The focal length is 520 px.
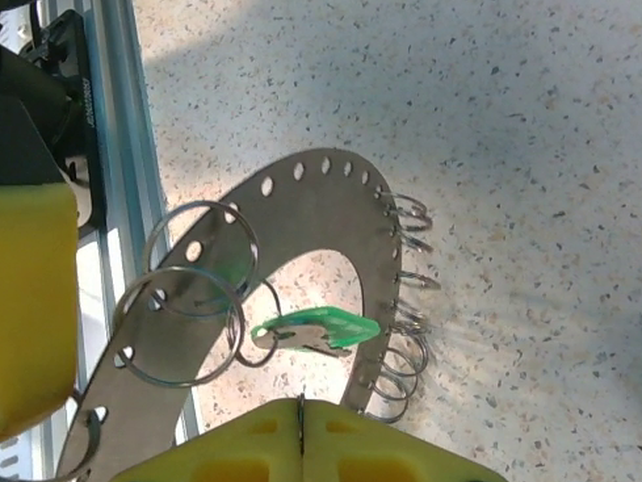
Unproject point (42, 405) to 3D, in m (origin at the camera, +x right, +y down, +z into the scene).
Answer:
(-0.044, 0.026, 0.079)

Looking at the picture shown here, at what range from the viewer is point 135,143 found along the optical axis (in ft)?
1.101

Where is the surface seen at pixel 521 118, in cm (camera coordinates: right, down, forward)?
(8.5, -5.2, 22.1)

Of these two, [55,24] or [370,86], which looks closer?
[370,86]

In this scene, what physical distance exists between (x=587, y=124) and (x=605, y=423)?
0.114 meters

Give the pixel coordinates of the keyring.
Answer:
(238, 342)

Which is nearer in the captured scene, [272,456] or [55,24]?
[272,456]

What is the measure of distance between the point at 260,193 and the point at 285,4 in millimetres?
241

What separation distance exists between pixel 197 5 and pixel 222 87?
7.6cm

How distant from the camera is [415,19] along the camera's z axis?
259 mm

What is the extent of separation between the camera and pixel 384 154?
24.7 centimetres

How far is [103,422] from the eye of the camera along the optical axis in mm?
95

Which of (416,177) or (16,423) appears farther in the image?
(416,177)

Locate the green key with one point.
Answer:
(318, 331)

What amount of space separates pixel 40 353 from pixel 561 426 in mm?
175

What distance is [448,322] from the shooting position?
21.3 cm

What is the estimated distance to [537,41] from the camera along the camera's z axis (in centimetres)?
22.8

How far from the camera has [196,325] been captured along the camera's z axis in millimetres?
96

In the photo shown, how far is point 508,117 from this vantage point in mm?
224
